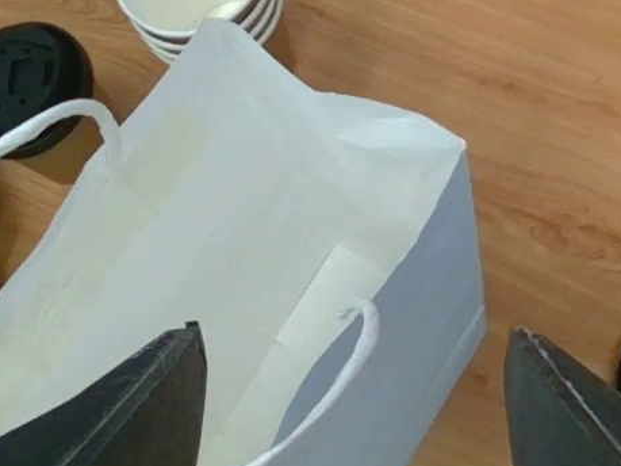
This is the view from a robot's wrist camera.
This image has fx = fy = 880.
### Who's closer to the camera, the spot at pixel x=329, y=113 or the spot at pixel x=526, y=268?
the spot at pixel x=329, y=113

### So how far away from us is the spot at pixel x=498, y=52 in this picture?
approximately 58.1 cm

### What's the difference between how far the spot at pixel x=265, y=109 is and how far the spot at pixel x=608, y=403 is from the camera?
approximately 22.4 cm

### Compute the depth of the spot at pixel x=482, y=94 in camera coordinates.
approximately 57.4 cm

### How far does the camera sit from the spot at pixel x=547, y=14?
approximately 58.2 cm

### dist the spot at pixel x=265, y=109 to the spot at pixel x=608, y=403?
approximately 23.9 cm

